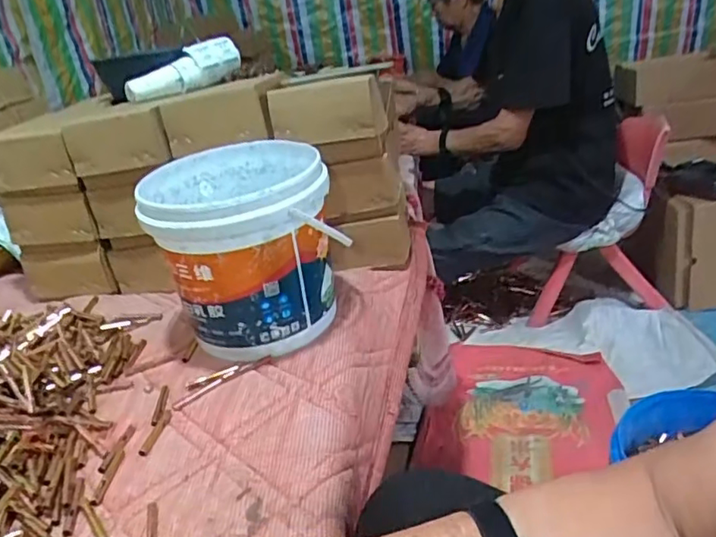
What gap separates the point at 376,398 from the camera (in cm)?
65.8

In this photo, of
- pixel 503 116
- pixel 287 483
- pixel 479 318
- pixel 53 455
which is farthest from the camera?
pixel 479 318

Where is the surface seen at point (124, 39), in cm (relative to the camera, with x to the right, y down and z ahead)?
(-70.6, -69.2, 176.4)

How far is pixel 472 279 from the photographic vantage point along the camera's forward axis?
1631 millimetres

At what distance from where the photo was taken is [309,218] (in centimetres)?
60.3

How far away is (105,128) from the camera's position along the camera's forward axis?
73.8 centimetres

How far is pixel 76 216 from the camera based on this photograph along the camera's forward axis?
79.7 cm

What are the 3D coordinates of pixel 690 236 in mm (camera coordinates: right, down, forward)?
(813, -79, 1429)

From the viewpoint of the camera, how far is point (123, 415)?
598 mm

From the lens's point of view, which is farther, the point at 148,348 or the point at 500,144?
the point at 500,144

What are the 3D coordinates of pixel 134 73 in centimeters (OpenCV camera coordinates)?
(-31.8, -27.8, 83.2)

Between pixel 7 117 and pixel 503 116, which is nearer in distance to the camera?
pixel 7 117

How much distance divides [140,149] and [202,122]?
0.09 m

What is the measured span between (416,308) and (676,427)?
0.44 metres

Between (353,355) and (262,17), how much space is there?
1662 millimetres

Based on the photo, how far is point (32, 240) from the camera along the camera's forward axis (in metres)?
0.81

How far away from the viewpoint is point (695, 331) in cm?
134.9

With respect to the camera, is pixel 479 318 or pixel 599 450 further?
pixel 479 318

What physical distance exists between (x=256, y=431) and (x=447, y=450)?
0.68m

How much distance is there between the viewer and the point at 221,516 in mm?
466

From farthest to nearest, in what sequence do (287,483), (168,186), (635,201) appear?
1. (635,201)
2. (168,186)
3. (287,483)

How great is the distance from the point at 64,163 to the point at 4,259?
0.948 ft

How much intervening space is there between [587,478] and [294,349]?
1.198ft
